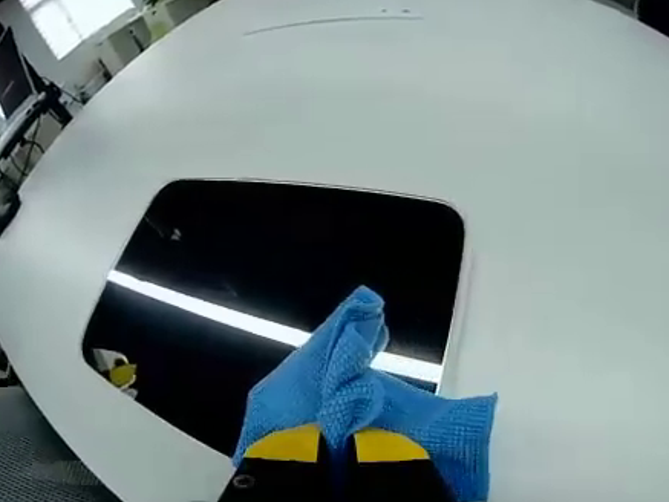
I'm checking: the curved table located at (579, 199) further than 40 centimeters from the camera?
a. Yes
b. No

b.

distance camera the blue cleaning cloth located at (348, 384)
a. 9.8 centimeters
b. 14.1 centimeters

a.

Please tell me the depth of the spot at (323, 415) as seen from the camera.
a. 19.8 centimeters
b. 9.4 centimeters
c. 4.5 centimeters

b.

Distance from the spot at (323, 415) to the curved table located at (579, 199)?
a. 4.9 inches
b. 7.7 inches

b.

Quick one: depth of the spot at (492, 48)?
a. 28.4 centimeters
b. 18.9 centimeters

a.

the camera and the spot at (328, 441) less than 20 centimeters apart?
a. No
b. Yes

b.

